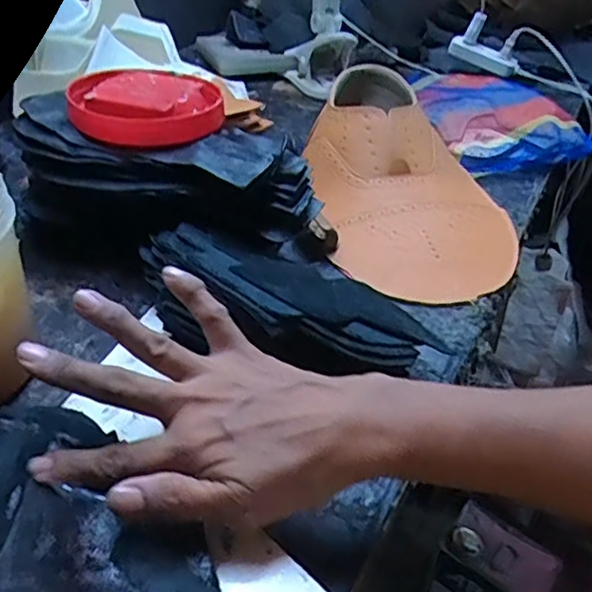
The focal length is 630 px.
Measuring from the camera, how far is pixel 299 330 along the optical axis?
0.37m

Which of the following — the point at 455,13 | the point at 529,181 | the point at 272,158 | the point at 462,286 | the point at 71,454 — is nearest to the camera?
the point at 71,454

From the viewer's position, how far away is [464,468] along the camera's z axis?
12.18 inches

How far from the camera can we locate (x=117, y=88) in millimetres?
497

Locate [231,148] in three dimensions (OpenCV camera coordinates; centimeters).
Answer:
(-4.8, -11.0, 47.4)

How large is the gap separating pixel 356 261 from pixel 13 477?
0.32 m

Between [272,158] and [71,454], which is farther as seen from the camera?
[272,158]

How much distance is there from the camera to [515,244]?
55.9 cm

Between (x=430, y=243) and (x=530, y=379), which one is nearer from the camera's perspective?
(x=430, y=243)

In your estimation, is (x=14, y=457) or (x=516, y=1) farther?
(x=516, y=1)

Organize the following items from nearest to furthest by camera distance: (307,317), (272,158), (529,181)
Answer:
(307,317) < (272,158) < (529,181)

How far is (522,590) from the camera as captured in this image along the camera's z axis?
90.2cm

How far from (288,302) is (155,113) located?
189mm

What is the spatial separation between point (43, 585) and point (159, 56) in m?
0.73

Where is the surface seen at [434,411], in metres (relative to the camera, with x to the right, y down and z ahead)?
(0.068, 0.057, 0.310)

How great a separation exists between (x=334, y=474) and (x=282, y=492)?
26mm

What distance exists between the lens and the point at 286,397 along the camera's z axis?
311mm

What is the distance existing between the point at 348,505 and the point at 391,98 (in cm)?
46.6

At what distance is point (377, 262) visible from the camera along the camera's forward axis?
537 mm

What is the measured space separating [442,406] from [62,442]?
20.1cm

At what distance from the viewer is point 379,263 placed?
0.54 meters

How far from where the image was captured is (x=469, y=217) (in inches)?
22.57

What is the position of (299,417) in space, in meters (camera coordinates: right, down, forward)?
(0.002, 0.058, 0.301)
